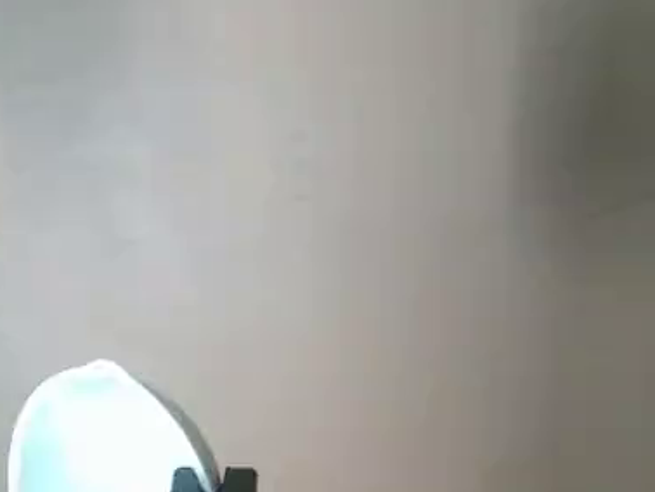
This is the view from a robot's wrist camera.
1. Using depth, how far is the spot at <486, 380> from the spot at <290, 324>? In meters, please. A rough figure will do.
approx. 0.09 m
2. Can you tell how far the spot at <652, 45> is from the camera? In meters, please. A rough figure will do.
approx. 0.25 m
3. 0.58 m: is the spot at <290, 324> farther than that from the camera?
no
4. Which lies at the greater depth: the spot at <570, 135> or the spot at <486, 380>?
the spot at <486, 380>
